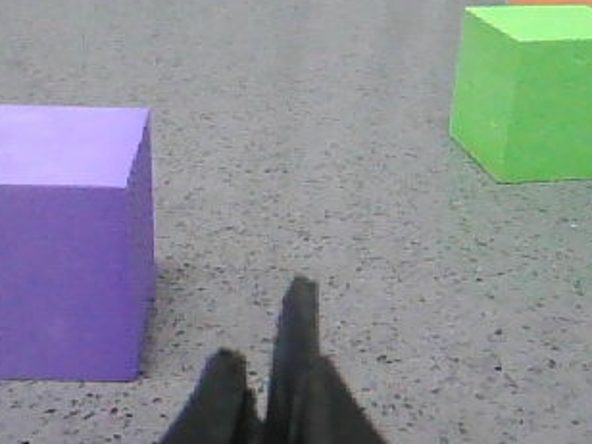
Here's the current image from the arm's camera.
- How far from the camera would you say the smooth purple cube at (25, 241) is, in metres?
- 0.242m
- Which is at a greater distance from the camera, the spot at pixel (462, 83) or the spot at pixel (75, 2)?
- the spot at pixel (75, 2)
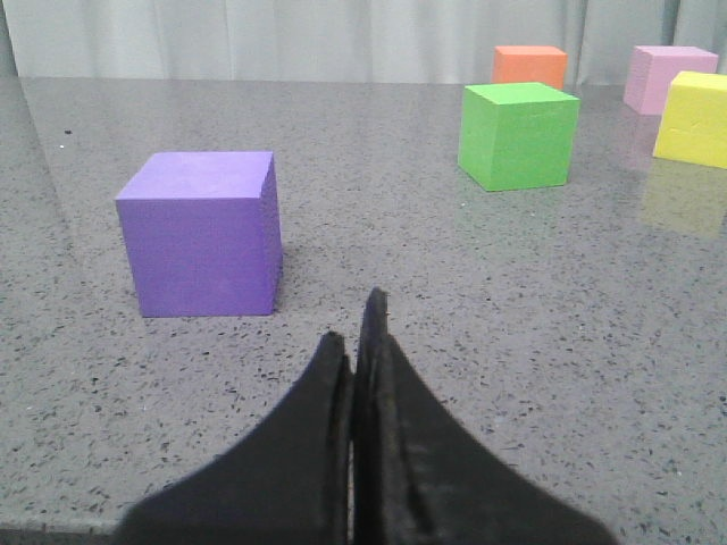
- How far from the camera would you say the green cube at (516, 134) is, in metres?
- 0.378m
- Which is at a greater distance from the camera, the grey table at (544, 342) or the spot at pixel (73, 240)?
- the spot at pixel (73, 240)
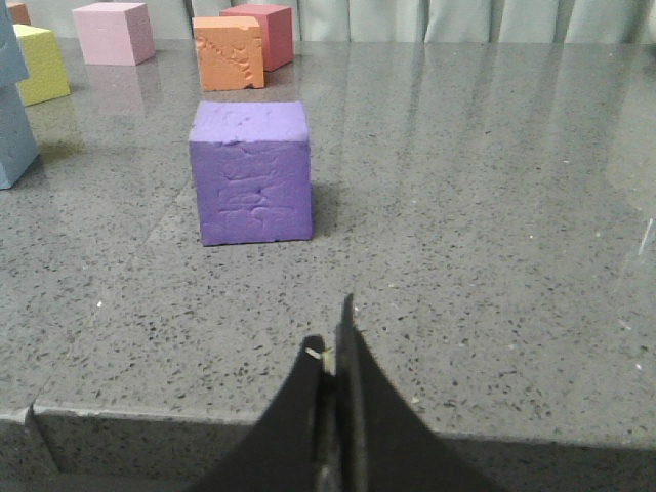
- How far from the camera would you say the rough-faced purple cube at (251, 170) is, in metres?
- 0.250m
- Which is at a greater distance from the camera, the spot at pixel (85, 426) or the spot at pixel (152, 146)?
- the spot at pixel (152, 146)
